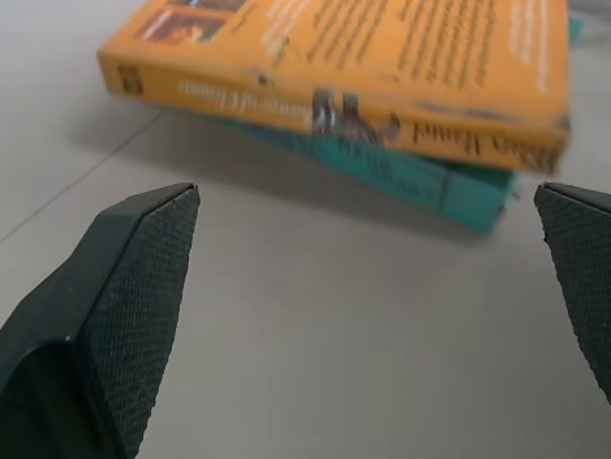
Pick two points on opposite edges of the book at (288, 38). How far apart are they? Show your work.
Physical span: about 22.7 cm
Endpoints: (132, 19), (568, 74)
Span in the image = sqrt((568 - 132)^2 + (74 - 19)^2) = 439 px
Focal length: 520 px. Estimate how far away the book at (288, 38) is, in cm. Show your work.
Distance from the camera = focal length * physical span / span in the image = 520 * 22.7 / 439 = 26.9 cm
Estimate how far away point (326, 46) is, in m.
0.258
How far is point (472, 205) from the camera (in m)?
0.237
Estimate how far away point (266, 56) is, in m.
0.253
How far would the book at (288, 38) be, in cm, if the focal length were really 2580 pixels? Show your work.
Distance from the camera = focal length * physical span / span in the image = 2580 * 22.7 / 439 = 133.4 cm
